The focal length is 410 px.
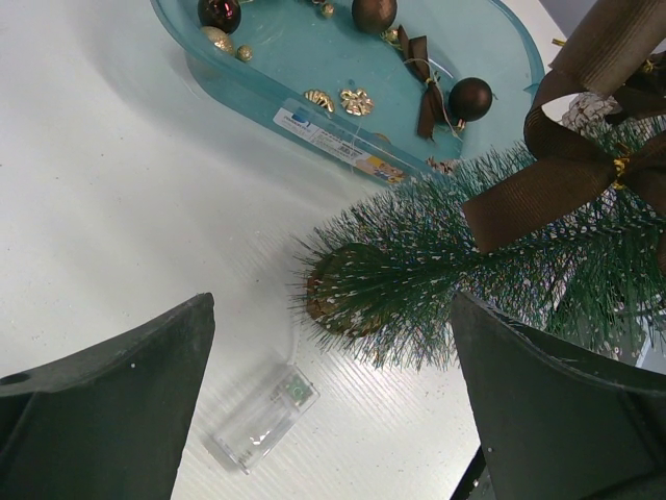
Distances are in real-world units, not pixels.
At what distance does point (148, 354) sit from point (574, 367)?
9.4 centimetres

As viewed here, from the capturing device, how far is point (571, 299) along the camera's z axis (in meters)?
0.209

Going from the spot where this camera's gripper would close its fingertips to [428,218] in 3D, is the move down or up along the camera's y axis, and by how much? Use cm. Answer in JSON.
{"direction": "up", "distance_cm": 3.6}

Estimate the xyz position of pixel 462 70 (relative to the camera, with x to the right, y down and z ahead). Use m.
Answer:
(0.155, -0.224, 0.496)

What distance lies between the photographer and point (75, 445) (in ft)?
0.230

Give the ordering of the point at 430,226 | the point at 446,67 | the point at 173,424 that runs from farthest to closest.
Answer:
the point at 446,67, the point at 430,226, the point at 173,424

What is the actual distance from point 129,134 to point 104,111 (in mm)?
25

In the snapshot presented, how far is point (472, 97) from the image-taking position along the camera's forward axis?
44.3 centimetres

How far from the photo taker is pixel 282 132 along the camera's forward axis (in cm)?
36.0

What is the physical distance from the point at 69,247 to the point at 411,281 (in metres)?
0.236

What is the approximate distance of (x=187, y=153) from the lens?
333 millimetres

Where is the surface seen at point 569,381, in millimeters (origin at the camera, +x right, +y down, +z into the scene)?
(43, 24, 74)

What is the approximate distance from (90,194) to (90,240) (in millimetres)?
35

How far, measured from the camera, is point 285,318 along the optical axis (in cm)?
33.5

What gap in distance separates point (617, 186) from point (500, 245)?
0.040 m

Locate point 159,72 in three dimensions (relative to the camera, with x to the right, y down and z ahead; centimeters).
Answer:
(-14.9, -15.2, 34.0)

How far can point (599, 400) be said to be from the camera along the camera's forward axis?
66 mm

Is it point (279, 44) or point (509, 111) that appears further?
point (509, 111)

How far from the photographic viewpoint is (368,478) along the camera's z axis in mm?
332

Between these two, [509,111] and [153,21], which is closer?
[153,21]

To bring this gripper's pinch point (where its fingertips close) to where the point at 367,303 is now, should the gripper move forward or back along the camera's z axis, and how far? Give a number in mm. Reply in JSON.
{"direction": "forward", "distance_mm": 101}

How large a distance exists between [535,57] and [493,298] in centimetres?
34.8

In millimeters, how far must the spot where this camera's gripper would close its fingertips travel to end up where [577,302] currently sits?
139

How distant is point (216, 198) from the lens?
0.335m

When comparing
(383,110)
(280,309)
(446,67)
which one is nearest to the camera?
(280,309)

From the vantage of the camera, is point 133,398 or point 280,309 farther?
point 280,309

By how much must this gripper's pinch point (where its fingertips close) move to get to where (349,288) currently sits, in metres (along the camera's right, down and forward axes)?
(0.010, 0.004, 0.105)
